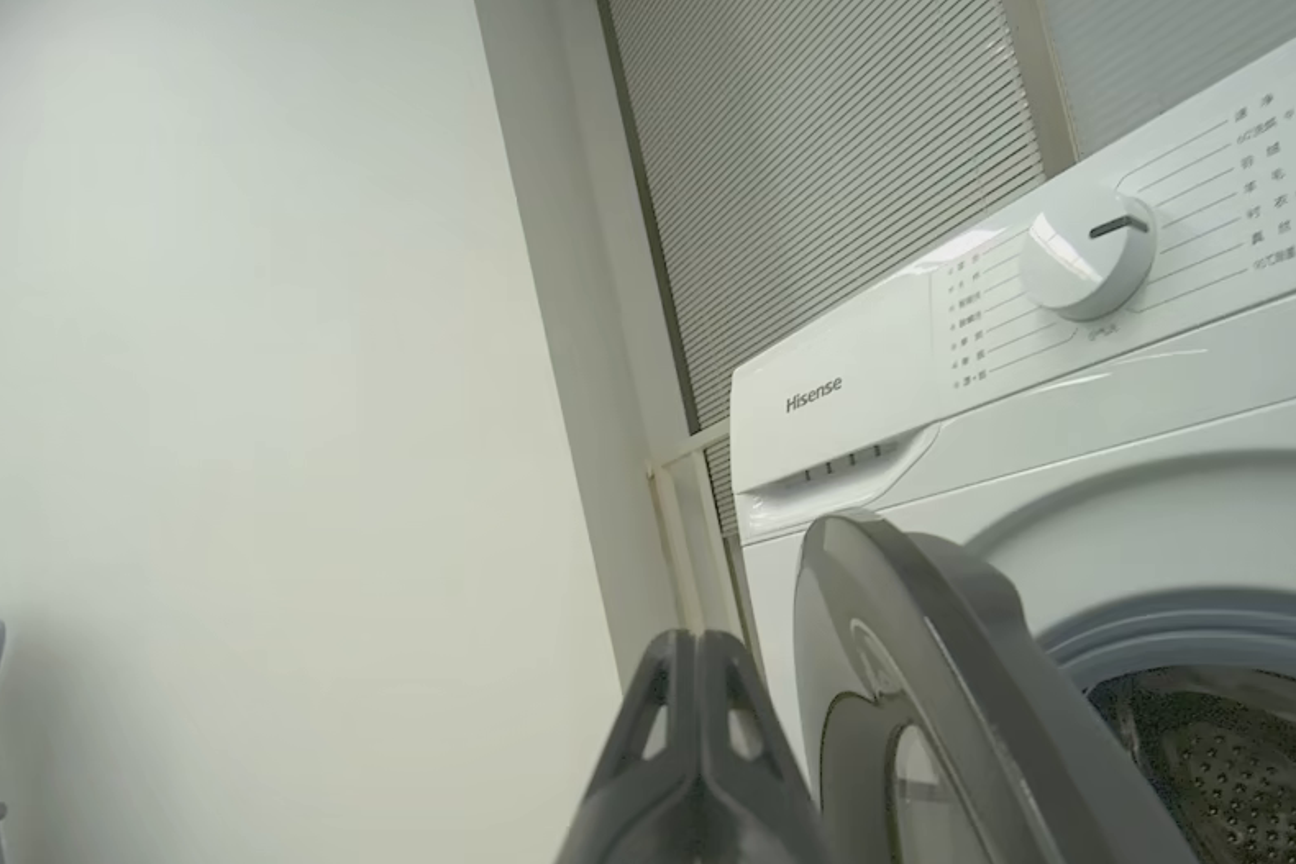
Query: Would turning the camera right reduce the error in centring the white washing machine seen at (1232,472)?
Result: yes
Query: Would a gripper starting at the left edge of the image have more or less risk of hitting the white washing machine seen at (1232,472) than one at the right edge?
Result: less
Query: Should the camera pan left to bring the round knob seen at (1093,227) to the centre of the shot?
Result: no
